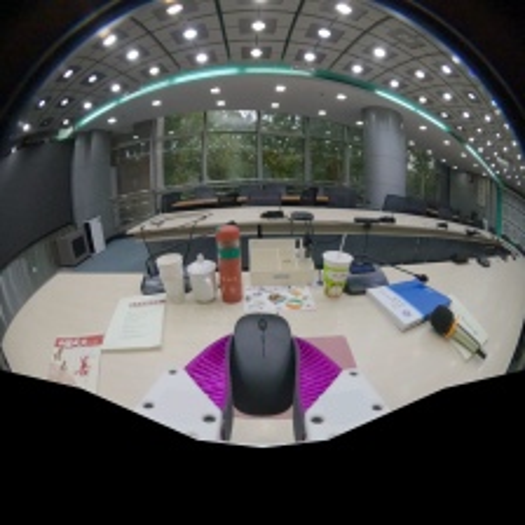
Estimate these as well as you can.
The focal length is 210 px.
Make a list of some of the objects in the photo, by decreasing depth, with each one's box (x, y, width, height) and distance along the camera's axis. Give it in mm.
beige storage box: [248, 239, 66, 47]; 723 mm
colorful sticker sheet: [244, 286, 72, 26]; 626 mm
white paper cup: [323, 251, 31, 47]; 556 mm
white teapot: [188, 253, 28, 49]; 555 mm
white paper cup: [157, 253, 28, 52]; 539 mm
red thermos bottle: [216, 225, 28, 77]; 534 mm
blue book: [368, 279, 82, 51]; 510 mm
white paper booklet: [103, 293, 63, 59]; 475 mm

